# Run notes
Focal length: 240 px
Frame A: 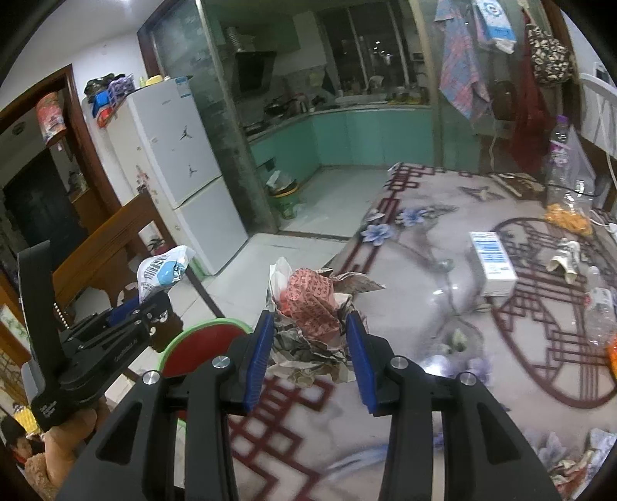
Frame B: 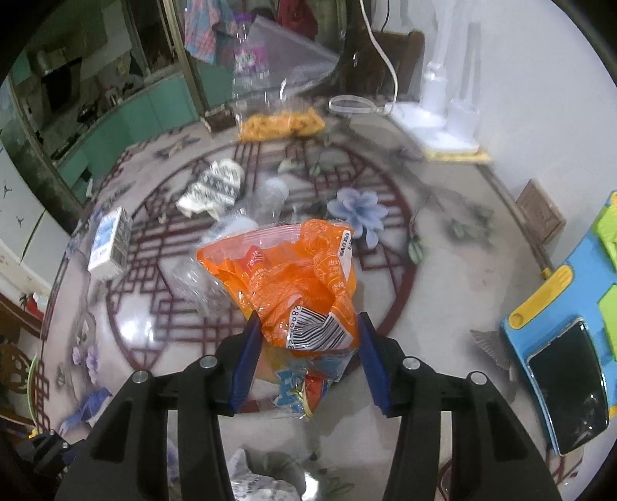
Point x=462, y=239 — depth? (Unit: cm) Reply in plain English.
Estimated at 24.9 cm.
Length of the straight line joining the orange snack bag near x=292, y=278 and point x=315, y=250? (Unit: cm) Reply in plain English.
2.4 cm or so.
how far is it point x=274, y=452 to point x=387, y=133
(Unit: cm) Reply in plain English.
They're about 50.0 cm apart.
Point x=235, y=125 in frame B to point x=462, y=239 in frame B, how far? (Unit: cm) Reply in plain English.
It's about 49.4 cm.
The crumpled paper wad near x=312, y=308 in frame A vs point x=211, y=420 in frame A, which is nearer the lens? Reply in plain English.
Point x=211, y=420 in frame A, by the look of it.
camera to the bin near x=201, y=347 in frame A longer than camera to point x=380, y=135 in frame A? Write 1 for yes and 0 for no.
0
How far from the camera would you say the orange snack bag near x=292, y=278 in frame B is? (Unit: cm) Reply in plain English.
Its depth is about 12.2 cm.
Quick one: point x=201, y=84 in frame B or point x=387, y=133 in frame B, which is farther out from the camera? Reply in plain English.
Looks like point x=201, y=84 in frame B.
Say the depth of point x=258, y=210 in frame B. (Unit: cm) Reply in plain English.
The camera is 26.0 cm from point x=258, y=210 in frame B.
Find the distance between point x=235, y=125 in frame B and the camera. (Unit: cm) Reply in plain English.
45.3 cm, roughly.
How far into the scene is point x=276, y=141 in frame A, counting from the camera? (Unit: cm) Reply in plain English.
It's about 203.0 cm away.
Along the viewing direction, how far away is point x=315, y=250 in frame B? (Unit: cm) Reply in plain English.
Approximately 13.7 cm.
